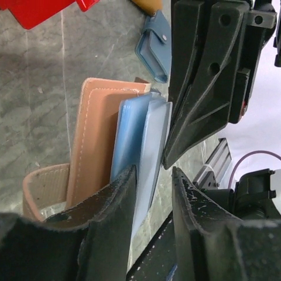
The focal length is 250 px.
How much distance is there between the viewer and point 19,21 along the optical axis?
234 millimetres

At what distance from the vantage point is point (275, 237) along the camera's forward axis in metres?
0.031

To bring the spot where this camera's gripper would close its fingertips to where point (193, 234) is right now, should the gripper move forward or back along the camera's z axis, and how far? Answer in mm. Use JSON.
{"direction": "back", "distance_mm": 103}

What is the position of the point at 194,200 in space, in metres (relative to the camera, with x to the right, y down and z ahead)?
(0.020, 0.022, 0.091)

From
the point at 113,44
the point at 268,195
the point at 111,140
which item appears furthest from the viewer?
the point at 268,195

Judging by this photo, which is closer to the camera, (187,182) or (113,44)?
(187,182)

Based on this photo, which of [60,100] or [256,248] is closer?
[256,248]

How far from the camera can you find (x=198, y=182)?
509 mm

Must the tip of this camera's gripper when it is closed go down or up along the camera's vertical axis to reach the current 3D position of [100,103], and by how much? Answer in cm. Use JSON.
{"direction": "up", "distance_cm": 3.7}

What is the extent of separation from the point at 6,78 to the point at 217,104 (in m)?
0.176

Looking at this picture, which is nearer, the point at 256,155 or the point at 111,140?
the point at 111,140

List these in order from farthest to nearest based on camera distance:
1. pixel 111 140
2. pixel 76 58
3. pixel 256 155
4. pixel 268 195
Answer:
pixel 256 155 → pixel 268 195 → pixel 76 58 → pixel 111 140

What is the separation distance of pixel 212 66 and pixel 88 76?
0.163 metres

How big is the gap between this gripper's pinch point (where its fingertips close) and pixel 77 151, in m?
0.045

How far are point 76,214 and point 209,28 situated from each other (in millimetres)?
154

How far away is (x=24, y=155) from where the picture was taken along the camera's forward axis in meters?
0.221

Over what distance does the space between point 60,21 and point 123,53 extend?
10.7cm

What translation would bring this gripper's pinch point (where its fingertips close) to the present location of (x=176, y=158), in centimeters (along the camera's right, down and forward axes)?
(2.1, -0.4, 5.1)

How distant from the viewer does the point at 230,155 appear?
72.9cm

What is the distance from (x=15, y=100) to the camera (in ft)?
0.727

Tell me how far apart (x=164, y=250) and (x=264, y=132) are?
0.455 m

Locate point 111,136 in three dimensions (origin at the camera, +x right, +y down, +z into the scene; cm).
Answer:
(-1.6, -0.2, 14.2)

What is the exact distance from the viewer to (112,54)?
1.124 ft

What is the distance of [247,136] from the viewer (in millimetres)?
684

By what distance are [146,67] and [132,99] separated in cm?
28.7

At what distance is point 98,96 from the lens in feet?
0.425

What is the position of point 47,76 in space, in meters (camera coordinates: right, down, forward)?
(-0.089, -0.062, 0.252)
